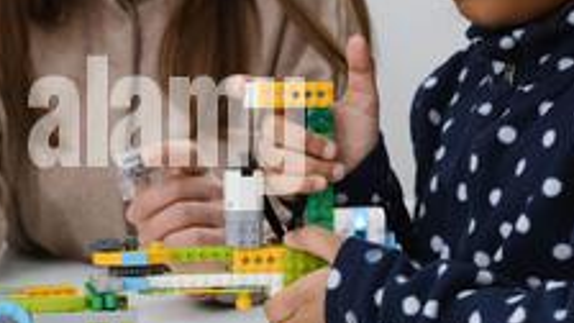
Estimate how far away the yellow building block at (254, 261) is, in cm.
80.4
